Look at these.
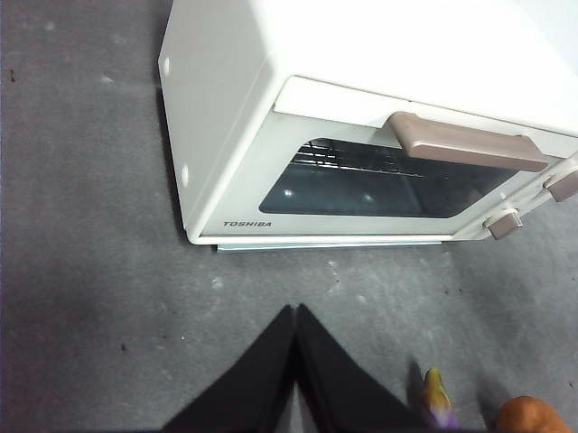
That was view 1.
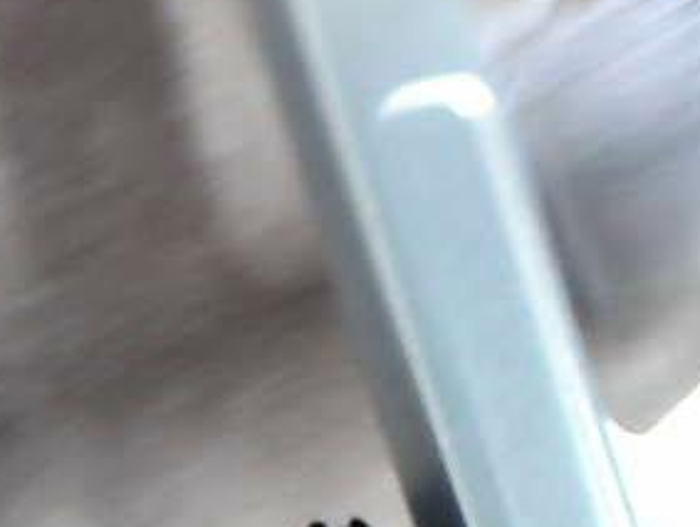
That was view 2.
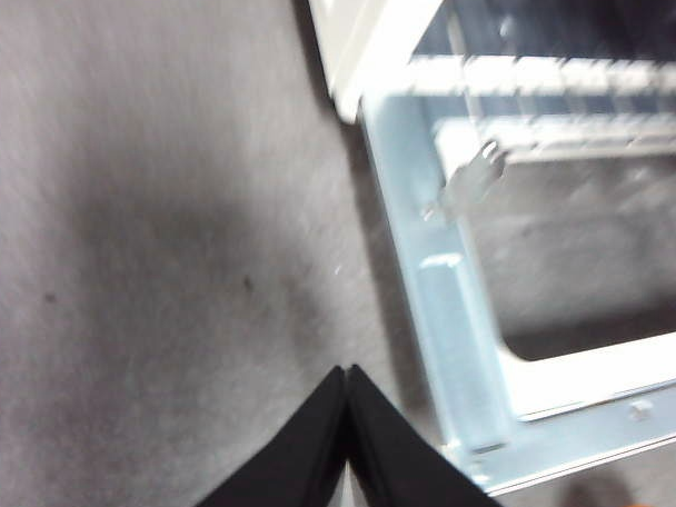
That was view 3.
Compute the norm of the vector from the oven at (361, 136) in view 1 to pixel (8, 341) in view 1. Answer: 0.254m
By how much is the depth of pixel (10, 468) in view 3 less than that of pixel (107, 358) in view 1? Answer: 0.099m
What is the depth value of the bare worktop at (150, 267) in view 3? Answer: 0.211m
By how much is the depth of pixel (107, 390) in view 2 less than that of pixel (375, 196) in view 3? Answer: 0.102m
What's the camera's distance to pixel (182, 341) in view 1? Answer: 0.303m
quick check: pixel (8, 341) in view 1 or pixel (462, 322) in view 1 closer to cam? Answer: pixel (8, 341) in view 1
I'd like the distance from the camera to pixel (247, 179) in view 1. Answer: 0.266m
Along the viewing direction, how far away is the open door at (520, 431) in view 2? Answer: 0.127m
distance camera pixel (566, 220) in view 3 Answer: 0.275m
